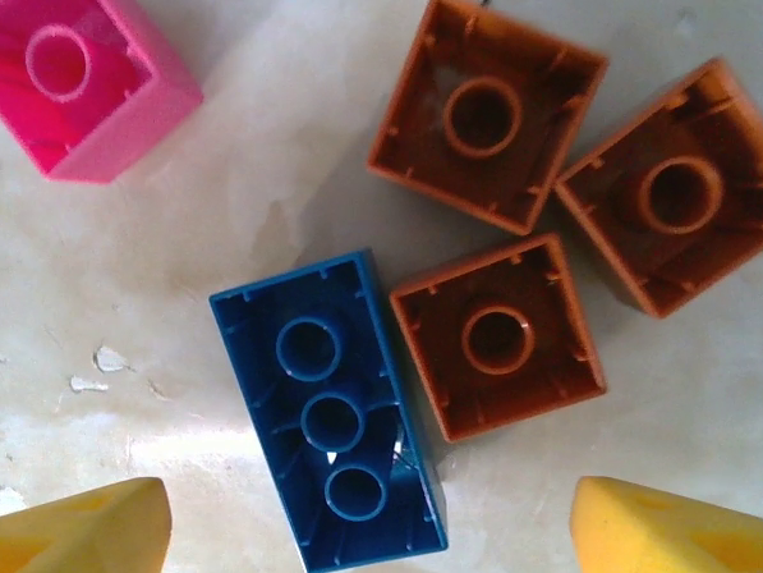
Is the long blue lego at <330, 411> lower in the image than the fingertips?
No.
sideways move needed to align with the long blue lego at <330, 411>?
Around 0.3 in left.
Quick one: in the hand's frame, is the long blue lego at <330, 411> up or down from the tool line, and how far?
The long blue lego at <330, 411> is 0.2 in up.
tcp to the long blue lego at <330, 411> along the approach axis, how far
0.8 in forward.
